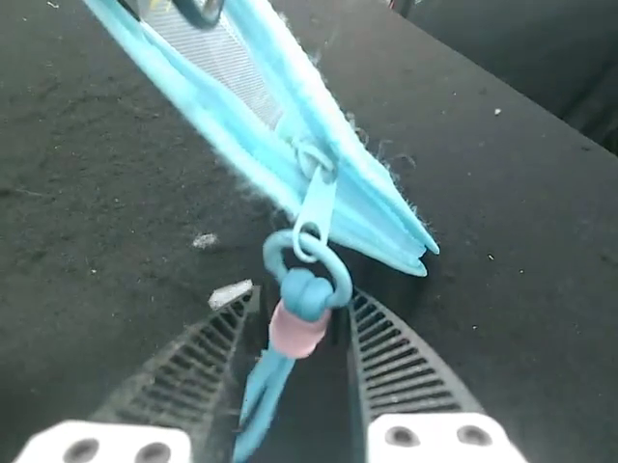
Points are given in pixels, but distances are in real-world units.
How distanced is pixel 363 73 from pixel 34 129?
0.879ft

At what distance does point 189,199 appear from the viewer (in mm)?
281

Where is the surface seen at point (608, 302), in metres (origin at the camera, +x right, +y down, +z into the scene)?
(0.193, 0.048, 0.277)

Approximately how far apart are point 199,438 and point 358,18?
46.7 cm

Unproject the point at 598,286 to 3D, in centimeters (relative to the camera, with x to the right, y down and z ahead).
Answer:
(19.0, 3.9, 28.4)

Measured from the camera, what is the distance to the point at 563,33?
1.842 ft

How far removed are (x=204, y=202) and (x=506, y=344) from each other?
199 mm

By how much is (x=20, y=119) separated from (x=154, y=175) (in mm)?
108

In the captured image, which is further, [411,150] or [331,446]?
[411,150]

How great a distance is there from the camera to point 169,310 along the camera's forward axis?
23.3cm

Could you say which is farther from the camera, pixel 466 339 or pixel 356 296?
pixel 466 339

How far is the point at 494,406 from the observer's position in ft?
0.74

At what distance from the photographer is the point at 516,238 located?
30.0 cm

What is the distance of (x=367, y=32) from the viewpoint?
44.7 cm

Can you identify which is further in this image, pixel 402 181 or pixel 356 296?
pixel 402 181

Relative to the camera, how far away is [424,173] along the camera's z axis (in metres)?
0.33

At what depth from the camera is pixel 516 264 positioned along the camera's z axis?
0.937 feet

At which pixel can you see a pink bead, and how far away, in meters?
(294,329), 0.133 meters
